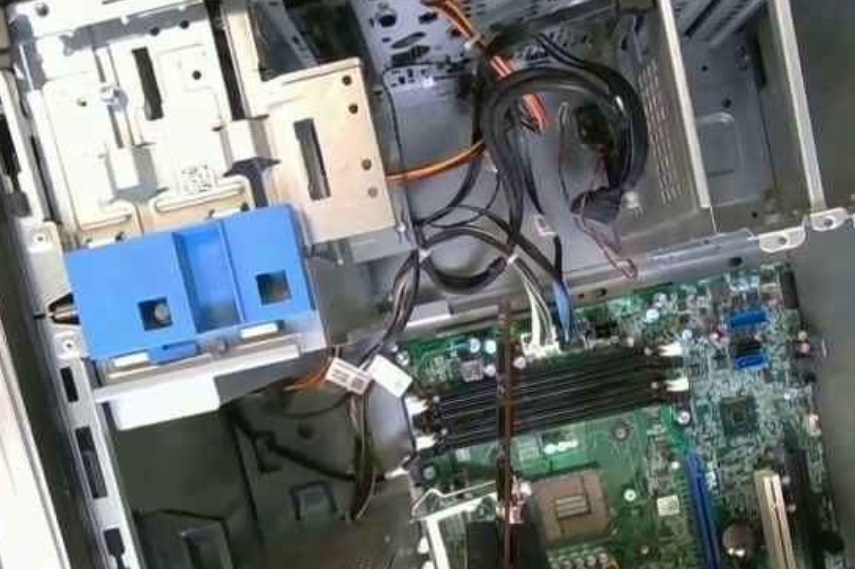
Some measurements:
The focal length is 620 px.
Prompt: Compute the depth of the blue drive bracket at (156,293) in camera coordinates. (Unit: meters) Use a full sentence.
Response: The distance from the camera to the blue drive bracket at (156,293) is 0.216 m.

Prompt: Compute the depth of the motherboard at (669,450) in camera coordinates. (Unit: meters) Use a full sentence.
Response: The distance from the camera to the motherboard at (669,450) is 0.376 m.

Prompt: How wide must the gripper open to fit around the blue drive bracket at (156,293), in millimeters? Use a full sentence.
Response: In reality, the blue drive bracket at (156,293) is 41 mm wide.

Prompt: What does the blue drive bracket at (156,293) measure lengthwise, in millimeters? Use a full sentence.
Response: Judging from the image, the blue drive bracket at (156,293) is about 83 mm long.

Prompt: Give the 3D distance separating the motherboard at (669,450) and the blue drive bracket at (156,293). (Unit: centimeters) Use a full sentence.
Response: The direct distance between the motherboard at (669,450) and the blue drive bracket at (156,293) works out to 29.5 cm.

